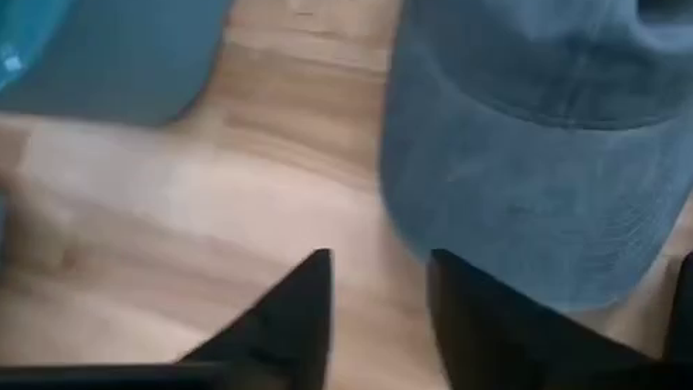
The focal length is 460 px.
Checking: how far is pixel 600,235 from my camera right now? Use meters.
0.183
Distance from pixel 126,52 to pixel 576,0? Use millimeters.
183
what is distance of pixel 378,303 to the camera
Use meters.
0.236
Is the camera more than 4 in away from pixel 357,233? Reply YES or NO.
YES
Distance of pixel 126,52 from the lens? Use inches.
7.9
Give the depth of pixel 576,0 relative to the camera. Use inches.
6.0
